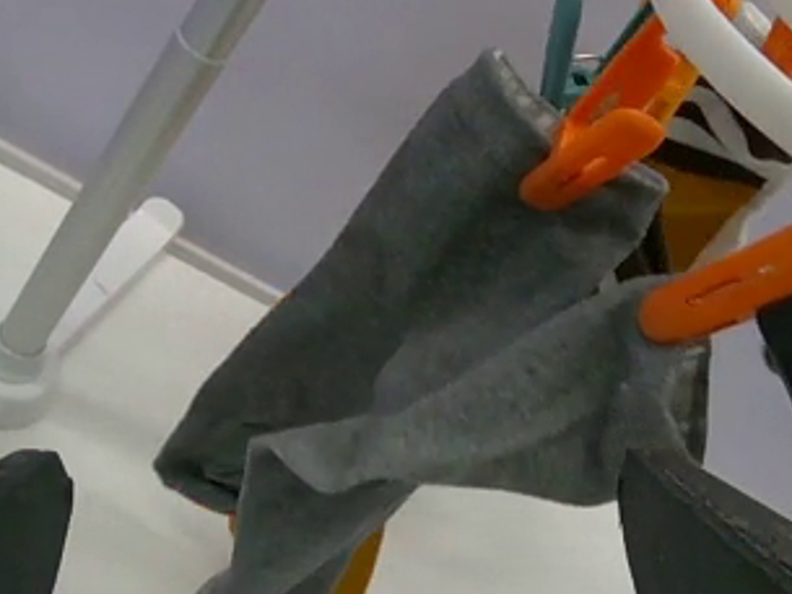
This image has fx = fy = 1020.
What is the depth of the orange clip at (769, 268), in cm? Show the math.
Real span ≈ 1.5 cm
Edge pixels: (758, 242), (783, 299)
Span in the image = sqrt((783 - 758)^2 + (299 - 242)^2) = 62 px
Depth = focal length * real span / span in the image = 1020 * 1.5 / 62 = 24.7 cm
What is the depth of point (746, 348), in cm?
72.5
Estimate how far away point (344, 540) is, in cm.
32.6
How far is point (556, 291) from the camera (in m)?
0.293
